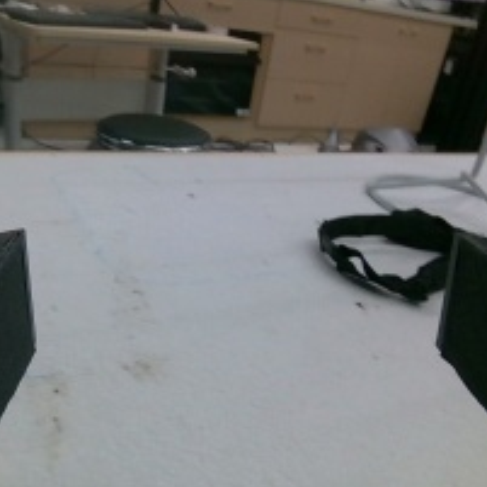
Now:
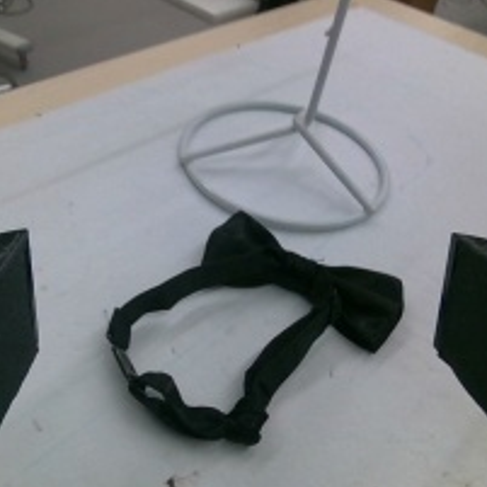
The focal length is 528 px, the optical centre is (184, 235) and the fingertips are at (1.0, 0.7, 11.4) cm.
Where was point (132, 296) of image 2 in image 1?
[336, 218]
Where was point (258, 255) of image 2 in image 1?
[430, 224]
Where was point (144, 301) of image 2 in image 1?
[342, 224]
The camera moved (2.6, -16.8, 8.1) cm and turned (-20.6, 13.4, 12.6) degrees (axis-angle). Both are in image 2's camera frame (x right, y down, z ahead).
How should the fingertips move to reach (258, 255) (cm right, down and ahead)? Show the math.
Match in image 1: (430, 224)
Lens distortion: small
Without the rotation = (430, 224) rotated by (20.6, -13.4, -12.6) degrees = (278, -9)
Parallax in y = -9 - 255 = -264 px
Pixels from centre = -9 - 235 = -244 px
Depth = (focal length * move down - pixels from centre * move ahead) / parallax = (528 * (-16.8) - (-244) * 8.1) / (-264) = (-8870.4 - (-1976.4)) / (-264) = -6894 / (-264) = 26.1 cm
Right of the camera = (x - centre x) * depth / focal length = (258 - 184) * 26.1 / 528 = 3.7 cm
Down from the camera = (y - centre y) * depth / focal length = (255 - 235) * 26.1 / 528 = 1.0 cm
Offset = (right, down, depth) - fingertips = (3.7, 1.0, 26.1) - (1.0, 0.7, 11.4) = (2.7, 0.3, 14.7) cm
Between the fingers? no
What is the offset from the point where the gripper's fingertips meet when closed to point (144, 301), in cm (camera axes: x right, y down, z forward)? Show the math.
Match in image 1: (342, 224)
Lens distortion: small
Without the rotation = (342, 224) rotated by (20.6, -13.4, -12.6) degrees = (193, 6)
Parallax in y = 6 - 301 = -295 px
Pixels from centre = 6 - 235 = -229 px
Depth = (focal length * move down - pixels from centre * move ahead) / parallax = (528 * (-16.8) - (-229) * 8.1) / (-295) = (-8870.4 - (-1854.9)) / (-295) = -7015.5 / (-295) = 23.8 cm
Right of the camera = (x - centre x) * depth / focal length = (144 - 184) * 23.8 / 528 = -1.8 cm
Down from the camera = (y - centre y) * depth / focal length = (301 - 235) * 23.8 / 528 = 3.0 cm
Offset = (right, down, depth) - fingertips = (-1.8, 3.0, 23.8) - (1.0, 0.7, 11.4) = (-2.8, 2.3, 12.4) cm
Between the fingers? no
